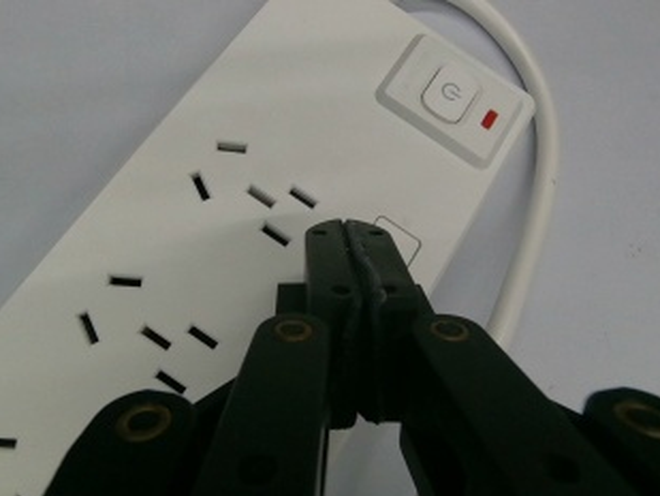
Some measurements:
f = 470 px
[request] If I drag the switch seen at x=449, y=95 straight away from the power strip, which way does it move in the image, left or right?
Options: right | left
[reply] right
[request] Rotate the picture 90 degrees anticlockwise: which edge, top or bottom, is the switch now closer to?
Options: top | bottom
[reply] top
